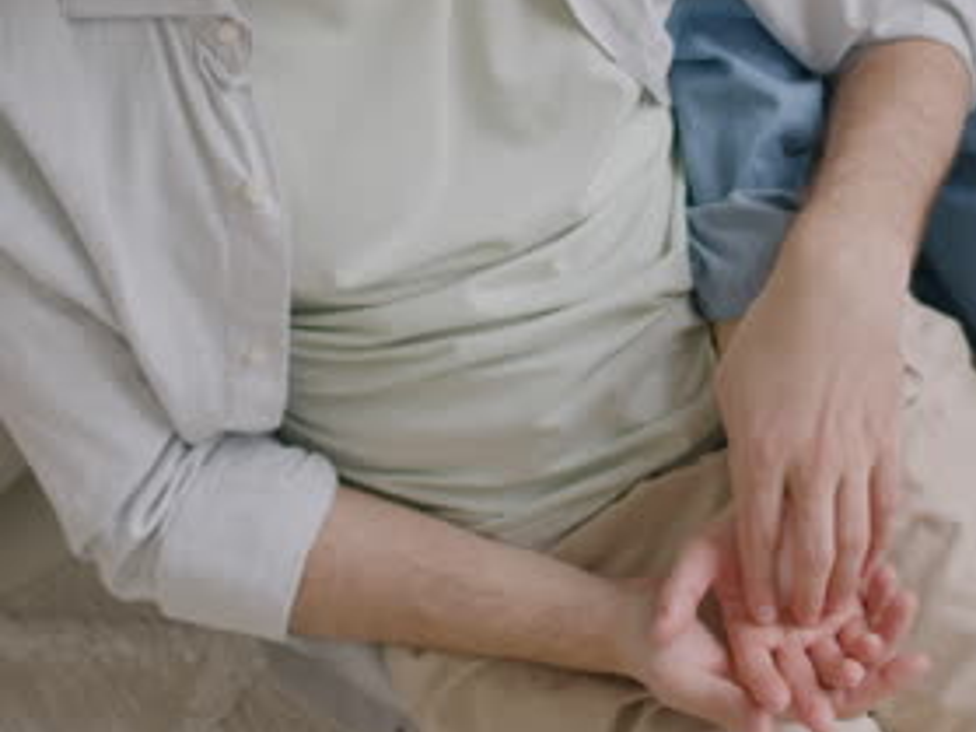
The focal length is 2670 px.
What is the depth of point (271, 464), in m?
1.60
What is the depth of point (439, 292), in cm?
161.6
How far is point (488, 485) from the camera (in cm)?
166.9
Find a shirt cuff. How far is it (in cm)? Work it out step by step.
Position in the image: (243, 537)
Endpoints: (201, 621), (285, 446)
Apparent span = √((285 − 201)² + (621 − 446)²) = 194 px
Actual span ≈ 11.5 cm
Depth = focal length × actual span ÷ apparent span = 2670 × 11.5 ÷ 194 = 158.3 cm
